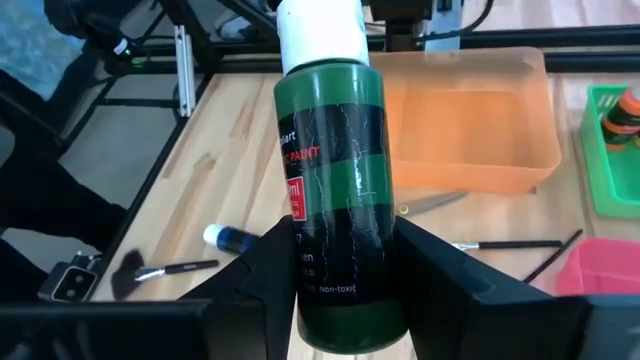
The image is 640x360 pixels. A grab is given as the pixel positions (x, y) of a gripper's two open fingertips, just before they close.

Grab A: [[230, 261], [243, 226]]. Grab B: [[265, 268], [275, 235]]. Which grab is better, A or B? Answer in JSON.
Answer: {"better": "A", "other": "misses"}

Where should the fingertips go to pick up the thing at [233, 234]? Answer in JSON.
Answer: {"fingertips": [[218, 258], [237, 223]]}

